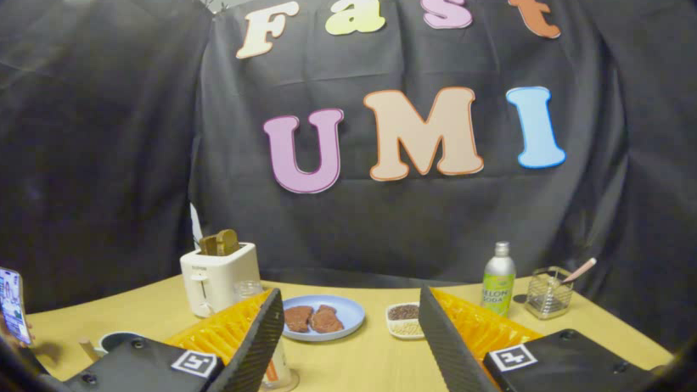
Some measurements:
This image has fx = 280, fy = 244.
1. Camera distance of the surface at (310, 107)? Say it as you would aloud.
one hundred seven centimetres
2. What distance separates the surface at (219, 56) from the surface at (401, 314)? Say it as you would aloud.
one hundred fifty-six centimetres
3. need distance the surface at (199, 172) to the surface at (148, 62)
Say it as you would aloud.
seventy centimetres
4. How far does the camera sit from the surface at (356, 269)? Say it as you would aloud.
one hundred two centimetres
